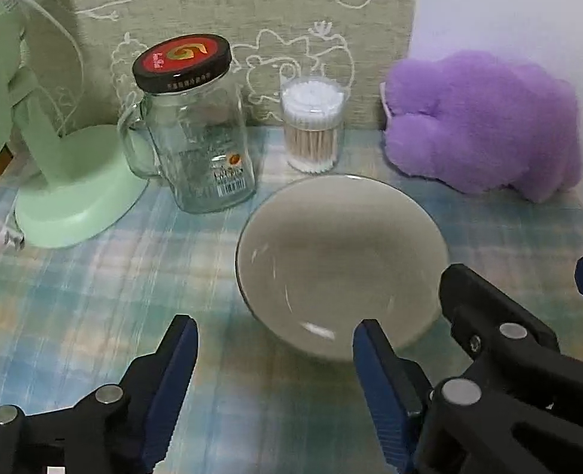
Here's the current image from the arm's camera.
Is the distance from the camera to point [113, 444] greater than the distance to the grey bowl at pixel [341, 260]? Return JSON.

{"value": false}

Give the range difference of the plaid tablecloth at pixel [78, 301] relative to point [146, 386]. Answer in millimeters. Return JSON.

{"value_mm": 192}

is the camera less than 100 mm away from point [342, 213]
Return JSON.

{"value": false}

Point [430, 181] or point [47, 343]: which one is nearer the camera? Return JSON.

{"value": "point [47, 343]"}

